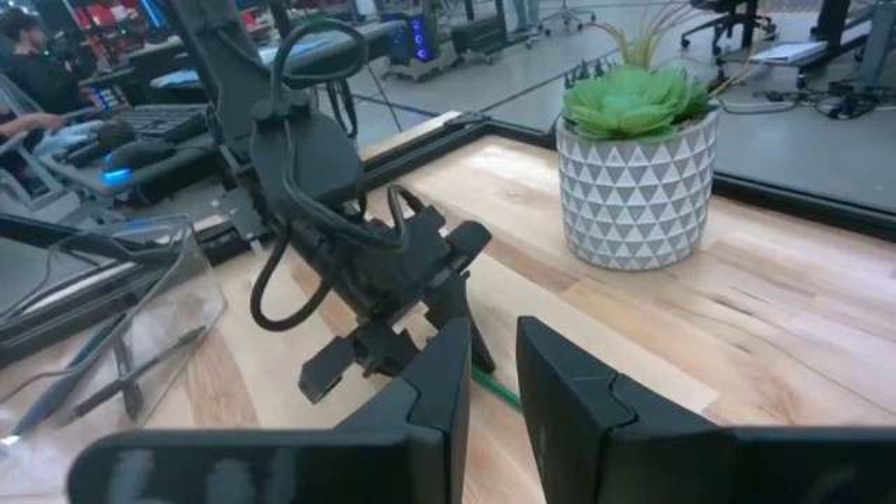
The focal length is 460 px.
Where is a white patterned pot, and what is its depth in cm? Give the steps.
Position in the image: (636, 186)
Edge pixels: (562, 195), (710, 189)
Span in the image = √((710 − 562)² + (195 − 189)²) = 148 px
True span ≈ 12.3 cm
Depth = focal length × true span / span in the image = 460 × 12.3 / 148 = 38.2 cm
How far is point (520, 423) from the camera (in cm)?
31.6
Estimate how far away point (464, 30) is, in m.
4.643
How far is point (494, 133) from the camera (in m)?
0.780
